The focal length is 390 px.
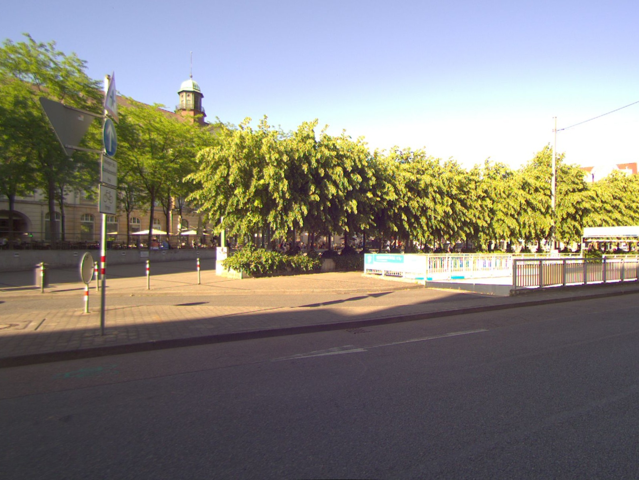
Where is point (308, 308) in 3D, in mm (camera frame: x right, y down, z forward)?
(-239, 1491, 8956)

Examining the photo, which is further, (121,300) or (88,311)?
(121,300)

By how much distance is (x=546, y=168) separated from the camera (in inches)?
1127

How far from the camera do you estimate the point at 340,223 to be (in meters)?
20.8

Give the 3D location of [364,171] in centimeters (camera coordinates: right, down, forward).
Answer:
(258, -373, 2210)

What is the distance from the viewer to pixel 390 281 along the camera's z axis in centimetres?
1485

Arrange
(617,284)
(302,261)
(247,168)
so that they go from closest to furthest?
(617,284)
(247,168)
(302,261)

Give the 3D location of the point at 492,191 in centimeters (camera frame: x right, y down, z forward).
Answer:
(1255, -336, 2782)

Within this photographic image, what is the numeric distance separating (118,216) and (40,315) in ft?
9.74

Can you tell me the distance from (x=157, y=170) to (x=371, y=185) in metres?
16.0

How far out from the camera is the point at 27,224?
187ft

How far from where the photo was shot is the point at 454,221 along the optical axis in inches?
1071

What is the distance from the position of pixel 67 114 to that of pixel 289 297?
6.81 m

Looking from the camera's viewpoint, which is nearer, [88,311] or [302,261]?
[88,311]

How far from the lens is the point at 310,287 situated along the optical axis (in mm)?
13629

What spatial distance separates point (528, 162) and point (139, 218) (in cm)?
6075

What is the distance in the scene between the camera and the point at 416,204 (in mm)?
24516

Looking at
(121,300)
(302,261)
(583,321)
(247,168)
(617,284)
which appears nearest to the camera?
(583,321)

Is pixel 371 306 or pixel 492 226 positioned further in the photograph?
pixel 492 226

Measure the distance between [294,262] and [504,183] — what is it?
18.0 metres

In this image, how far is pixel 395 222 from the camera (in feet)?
81.7

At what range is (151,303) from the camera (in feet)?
30.6

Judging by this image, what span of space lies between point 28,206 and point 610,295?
66541 mm
